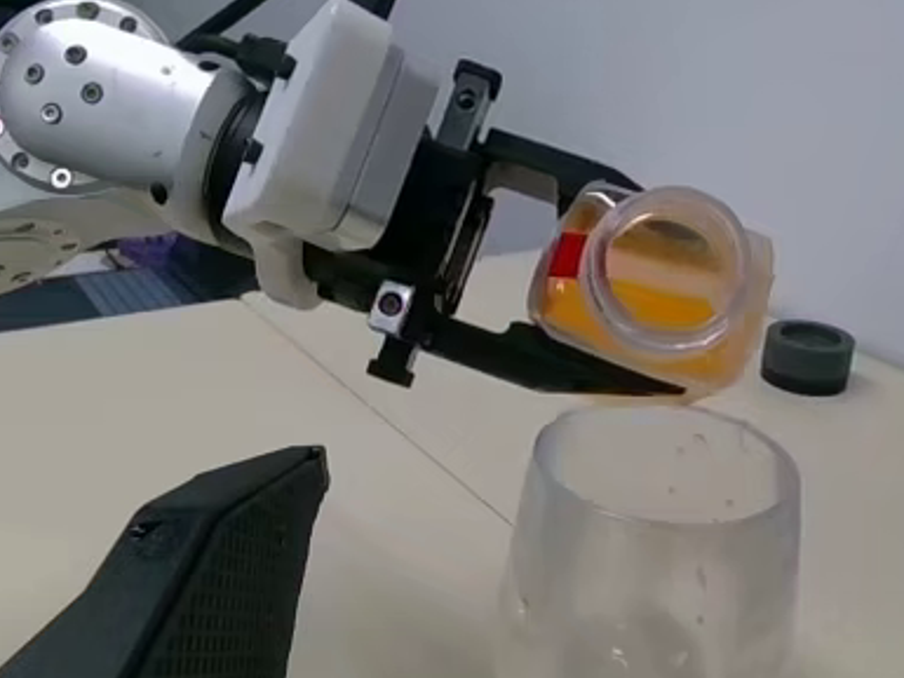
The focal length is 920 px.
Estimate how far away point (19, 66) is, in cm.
24.4
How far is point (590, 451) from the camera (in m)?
0.219
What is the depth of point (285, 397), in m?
0.612
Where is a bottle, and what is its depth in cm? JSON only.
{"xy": [653, 280], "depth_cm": 21.0}
